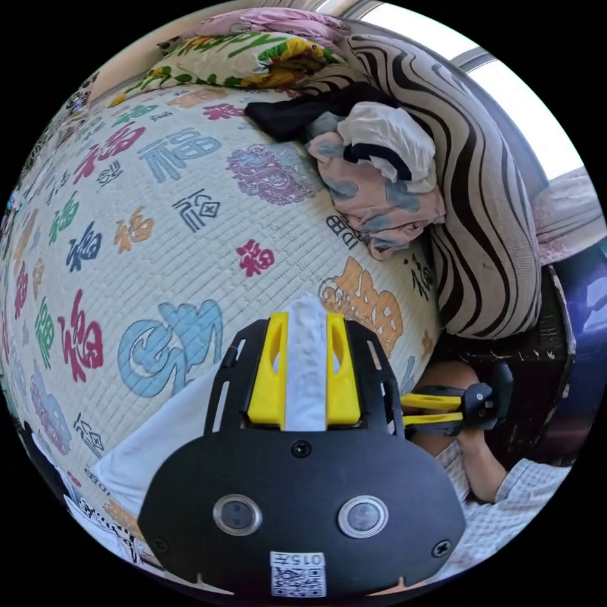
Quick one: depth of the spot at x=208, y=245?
Approximately 0.202 meters.
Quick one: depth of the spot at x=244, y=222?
Approximately 0.225 meters.
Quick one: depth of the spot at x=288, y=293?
Approximately 0.233 meters.
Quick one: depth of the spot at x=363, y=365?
Approximately 0.080 meters.
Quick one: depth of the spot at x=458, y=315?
Approximately 0.288 meters.
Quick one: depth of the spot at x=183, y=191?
Approximately 0.193 meters.
